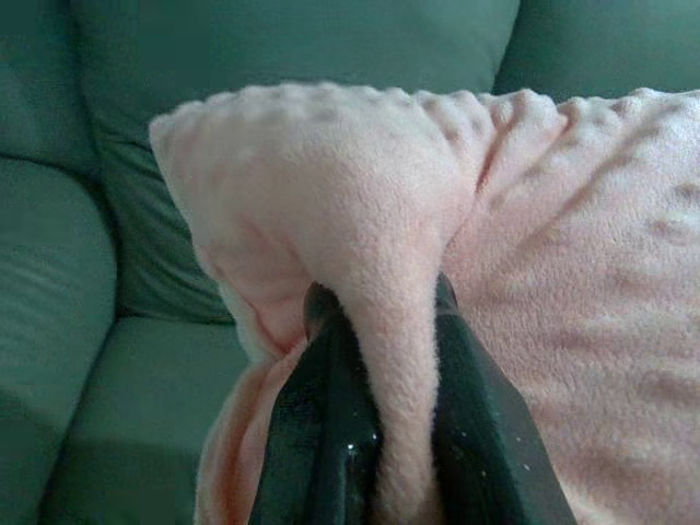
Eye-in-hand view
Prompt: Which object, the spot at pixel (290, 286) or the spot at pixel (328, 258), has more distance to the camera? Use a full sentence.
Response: Between the spot at pixel (290, 286) and the spot at pixel (328, 258), the one lying at greater depth is the spot at pixel (290, 286).

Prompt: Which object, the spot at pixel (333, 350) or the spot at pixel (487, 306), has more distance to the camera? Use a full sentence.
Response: Between the spot at pixel (333, 350) and the spot at pixel (487, 306), the one lying at greater depth is the spot at pixel (487, 306).

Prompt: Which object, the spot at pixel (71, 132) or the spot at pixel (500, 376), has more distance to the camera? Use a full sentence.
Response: Between the spot at pixel (71, 132) and the spot at pixel (500, 376), the one lying at greater depth is the spot at pixel (71, 132).

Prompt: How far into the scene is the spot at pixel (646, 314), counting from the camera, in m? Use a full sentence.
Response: From the viewpoint of this photo, the spot at pixel (646, 314) is 0.094 meters away.

